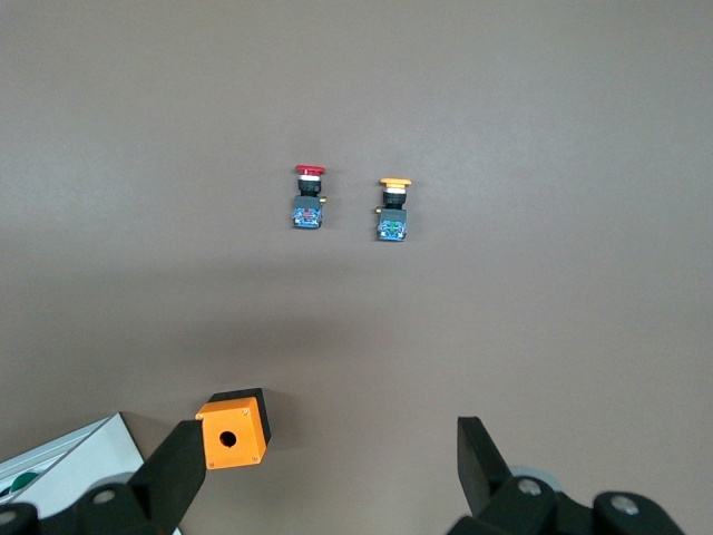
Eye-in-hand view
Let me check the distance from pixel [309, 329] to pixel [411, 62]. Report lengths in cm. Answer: 36.8 cm
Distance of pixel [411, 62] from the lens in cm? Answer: 53.4 cm
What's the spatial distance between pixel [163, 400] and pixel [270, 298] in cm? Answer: 21.8 cm
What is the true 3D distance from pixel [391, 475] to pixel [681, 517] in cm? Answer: 41.2 cm
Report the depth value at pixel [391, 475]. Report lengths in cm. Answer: 61.4 cm
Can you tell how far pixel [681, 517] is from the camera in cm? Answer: 60.5 cm
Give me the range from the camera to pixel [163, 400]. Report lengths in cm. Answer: 61.0 cm
